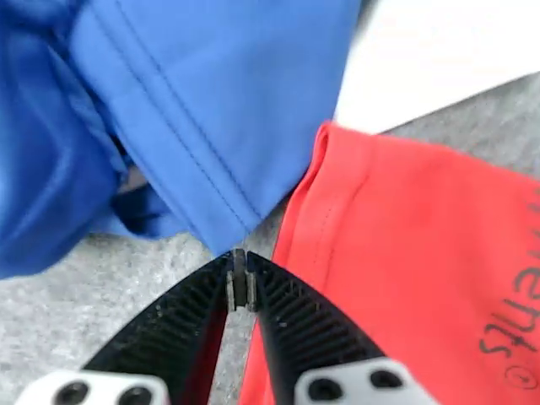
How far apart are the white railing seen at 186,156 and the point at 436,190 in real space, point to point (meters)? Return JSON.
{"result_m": null}

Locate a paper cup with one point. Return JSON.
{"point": null}

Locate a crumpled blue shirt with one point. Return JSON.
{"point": [193, 101]}

